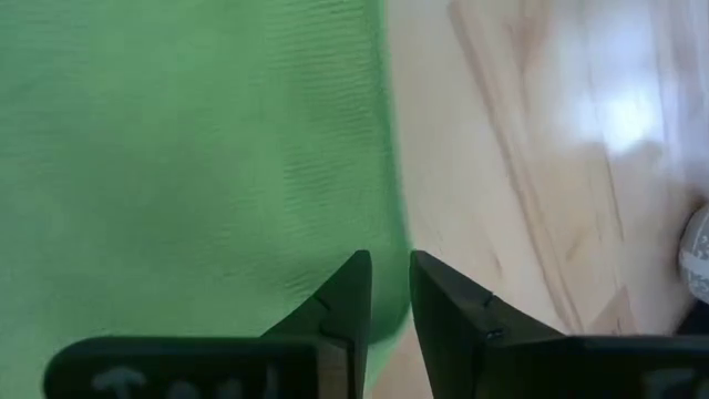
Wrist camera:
The point at (506,290) sits 18.4 cm from the camera.
Looking through the camera, the point at (614,30) is about 18.6 cm away.
Measured point to point, the point at (614,30) and the point at (410,98) are 13.5 cm apart.
In the comparison between the point at (329,251) and the point at (345,310), the closer to the camera is the point at (345,310).
